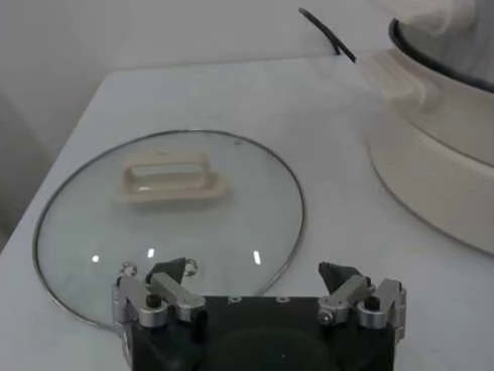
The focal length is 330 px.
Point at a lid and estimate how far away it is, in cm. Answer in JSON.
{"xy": [190, 195], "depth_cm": 31.8}
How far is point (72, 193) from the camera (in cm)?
36.9
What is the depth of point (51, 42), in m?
0.574
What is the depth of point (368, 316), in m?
0.142
